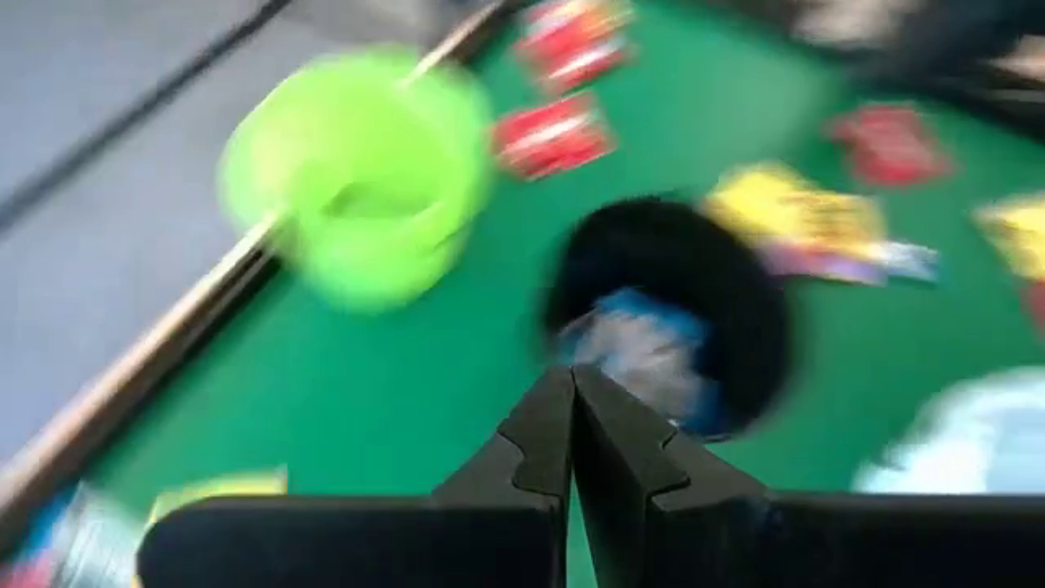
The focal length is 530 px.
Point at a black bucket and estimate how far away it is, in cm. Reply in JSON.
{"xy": [647, 245], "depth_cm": 34.1}
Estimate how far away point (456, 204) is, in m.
0.315
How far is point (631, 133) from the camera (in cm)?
49.6
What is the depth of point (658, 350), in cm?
34.2
